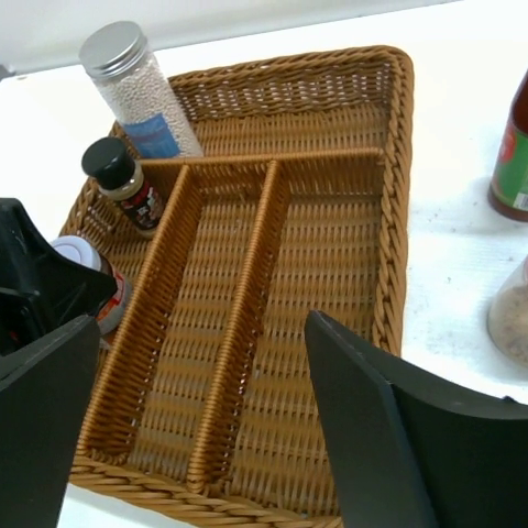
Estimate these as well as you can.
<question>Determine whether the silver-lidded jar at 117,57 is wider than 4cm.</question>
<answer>yep</answer>
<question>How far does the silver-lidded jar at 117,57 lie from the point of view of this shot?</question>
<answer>It's about 33.7cm away.</answer>
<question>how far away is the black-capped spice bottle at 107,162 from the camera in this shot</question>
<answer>It's 34.5cm away.</answer>
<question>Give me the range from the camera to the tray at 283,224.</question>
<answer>Close to 38.2cm.</answer>
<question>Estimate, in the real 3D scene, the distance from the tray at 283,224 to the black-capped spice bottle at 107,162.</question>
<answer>Around 15.8cm.</answer>
